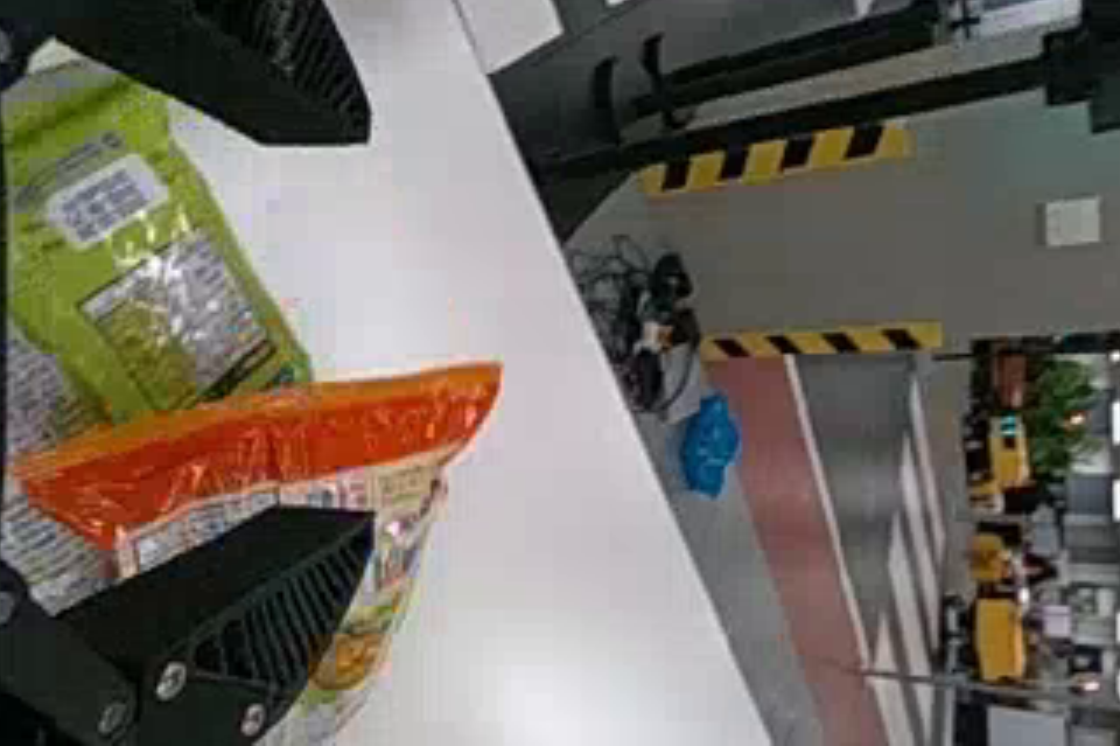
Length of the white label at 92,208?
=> 0.039 metres
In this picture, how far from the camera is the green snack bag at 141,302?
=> 0.285 metres
